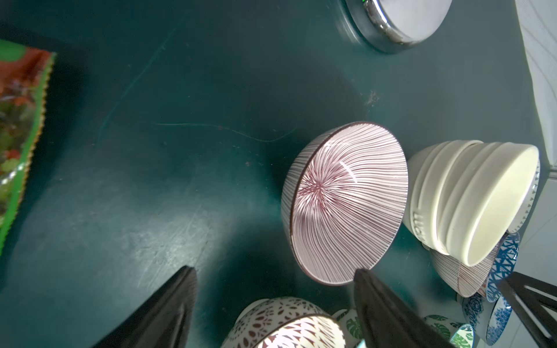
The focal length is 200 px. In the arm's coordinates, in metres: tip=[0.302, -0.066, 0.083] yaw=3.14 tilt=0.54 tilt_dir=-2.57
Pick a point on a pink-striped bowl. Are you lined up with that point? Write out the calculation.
Pink-striped bowl: at (345, 190)
Going straight down, the gripper lands at: (236, 221)
Gap right in the image ≈ 0.099 m
Gap up in the image ≈ 0.015 m
Image right, in the arm's axes = (cos(yaw), sin(yaw)) = (cos(3.14), sin(3.14)) = (-1.000, 0.002)
Image up, in the arm's axes = (-sin(yaw), cos(yaw)) = (-0.002, -1.000)
Move = gap right · image right + gap up · image up = 0.099 · (-1.000, 0.002) + 0.015 · (-0.002, -1.000) = (-0.099, -0.015) m
New position = tip + move = (0.302, -0.066) + (-0.099, -0.015) = (0.203, -0.081) m
Length of the move = √((-0.099)² + (-0.015)²) = 0.100 m
Lined up (within 0.02 m)? 0.100 ≥ 0.02, so no
